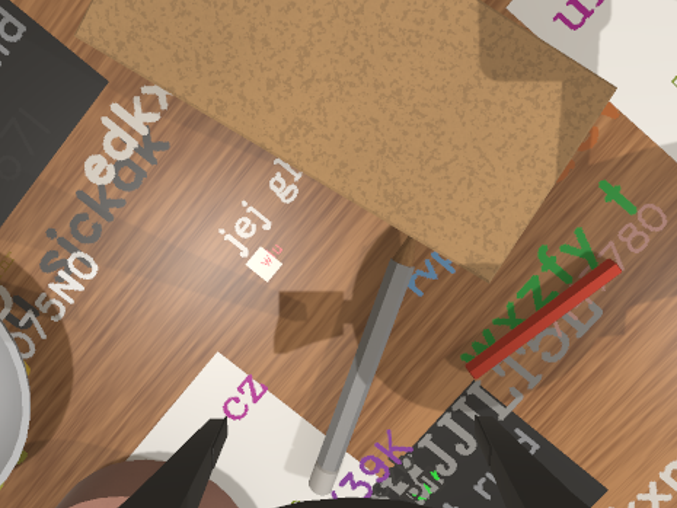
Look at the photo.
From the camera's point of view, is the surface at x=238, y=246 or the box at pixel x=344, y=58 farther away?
The surface at x=238, y=246 is the farther one.
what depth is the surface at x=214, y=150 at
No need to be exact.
That's 20 centimeters.
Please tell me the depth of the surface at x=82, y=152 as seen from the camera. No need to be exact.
The camera is 20 centimeters from the surface at x=82, y=152.
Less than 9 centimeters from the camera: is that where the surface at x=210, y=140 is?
No
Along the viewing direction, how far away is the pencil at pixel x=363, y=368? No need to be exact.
Close to 21 centimeters.
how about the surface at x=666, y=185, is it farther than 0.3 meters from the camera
No
